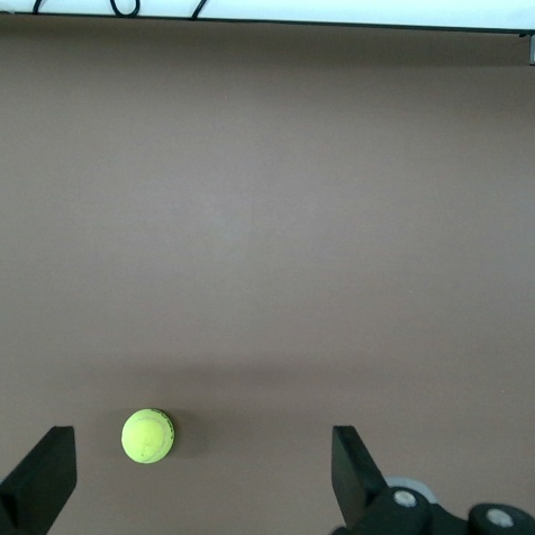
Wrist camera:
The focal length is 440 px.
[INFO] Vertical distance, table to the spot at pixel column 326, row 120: 0.0 centimetres.
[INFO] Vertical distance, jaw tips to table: 43.1 centimetres.
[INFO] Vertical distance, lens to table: 59.6 centimetres.
